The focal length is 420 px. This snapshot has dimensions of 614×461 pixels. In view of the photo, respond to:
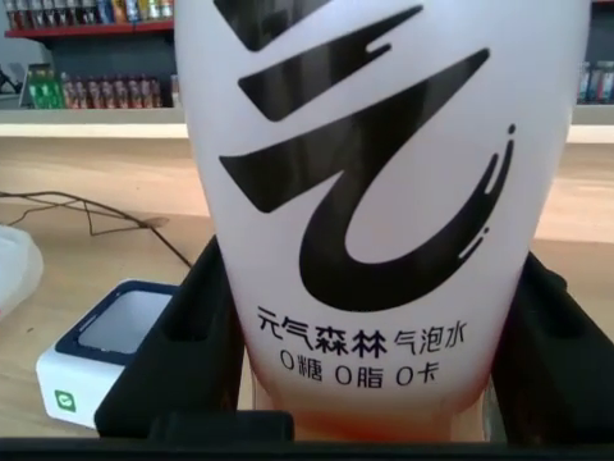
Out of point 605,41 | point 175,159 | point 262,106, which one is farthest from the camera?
point 605,41

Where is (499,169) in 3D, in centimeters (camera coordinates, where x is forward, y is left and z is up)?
(6.0, -2.8, 0.9)

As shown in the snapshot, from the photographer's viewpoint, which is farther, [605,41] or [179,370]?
[605,41]

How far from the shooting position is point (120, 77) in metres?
2.26

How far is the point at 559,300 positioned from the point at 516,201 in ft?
0.10

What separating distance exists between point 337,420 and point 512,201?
55 millimetres

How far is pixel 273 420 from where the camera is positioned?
61 mm

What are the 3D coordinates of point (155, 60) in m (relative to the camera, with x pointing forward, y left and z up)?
(2.266, 0.811, 0.910)

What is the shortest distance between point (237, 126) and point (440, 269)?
3.9 cm

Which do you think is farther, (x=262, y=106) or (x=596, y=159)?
(x=596, y=159)

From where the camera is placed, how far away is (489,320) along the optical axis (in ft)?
0.25

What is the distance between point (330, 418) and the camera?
0.09 metres

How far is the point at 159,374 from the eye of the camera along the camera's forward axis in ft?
0.23

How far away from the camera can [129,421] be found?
0.06m

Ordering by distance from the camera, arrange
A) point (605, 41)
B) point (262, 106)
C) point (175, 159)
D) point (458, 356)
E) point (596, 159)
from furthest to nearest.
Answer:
point (605, 41) → point (175, 159) → point (596, 159) → point (458, 356) → point (262, 106)

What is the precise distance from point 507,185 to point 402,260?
2.0 centimetres

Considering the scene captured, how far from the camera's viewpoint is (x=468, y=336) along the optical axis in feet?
0.25

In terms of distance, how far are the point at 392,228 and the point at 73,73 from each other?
287.8 centimetres

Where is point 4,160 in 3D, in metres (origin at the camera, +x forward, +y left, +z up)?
(0.812, 0.571, 0.132)

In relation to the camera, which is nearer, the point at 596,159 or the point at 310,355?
the point at 310,355

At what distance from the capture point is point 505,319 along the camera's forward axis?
0.284ft

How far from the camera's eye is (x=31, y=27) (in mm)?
1967
